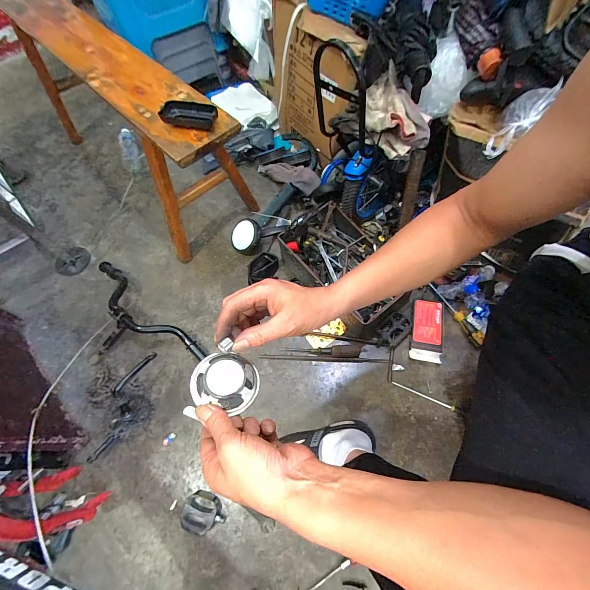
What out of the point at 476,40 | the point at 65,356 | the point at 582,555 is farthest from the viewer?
the point at 65,356

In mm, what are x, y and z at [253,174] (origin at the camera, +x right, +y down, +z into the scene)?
(-150, -448, 1124)

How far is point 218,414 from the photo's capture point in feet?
0.976

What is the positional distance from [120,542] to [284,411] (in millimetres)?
437

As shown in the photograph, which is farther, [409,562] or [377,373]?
[377,373]

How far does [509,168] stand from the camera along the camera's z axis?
288mm

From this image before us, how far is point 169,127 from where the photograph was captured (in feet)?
1.964

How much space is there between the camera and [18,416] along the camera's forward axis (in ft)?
1.942

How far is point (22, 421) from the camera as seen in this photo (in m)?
0.585

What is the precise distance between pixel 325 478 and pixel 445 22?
89.0 cm

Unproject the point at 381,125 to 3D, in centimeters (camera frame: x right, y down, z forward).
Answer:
(18.2, -34.9, 61.2)

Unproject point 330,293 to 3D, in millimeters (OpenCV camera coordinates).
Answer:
(45, -1, 353)

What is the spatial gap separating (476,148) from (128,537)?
1.116 m

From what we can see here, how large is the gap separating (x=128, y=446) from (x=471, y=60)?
111.9 cm

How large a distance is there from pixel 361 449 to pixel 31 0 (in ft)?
4.535

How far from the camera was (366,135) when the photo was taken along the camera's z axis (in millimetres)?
645

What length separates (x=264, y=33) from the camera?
2.889ft

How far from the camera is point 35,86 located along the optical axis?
1.298 m

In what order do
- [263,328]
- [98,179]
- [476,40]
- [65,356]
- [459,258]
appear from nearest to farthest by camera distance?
[263,328] < [459,258] < [476,40] < [65,356] < [98,179]

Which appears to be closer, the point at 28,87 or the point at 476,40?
the point at 476,40

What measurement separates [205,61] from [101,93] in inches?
29.29

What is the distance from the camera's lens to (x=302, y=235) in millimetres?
859

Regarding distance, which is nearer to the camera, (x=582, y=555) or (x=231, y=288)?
(x=582, y=555)
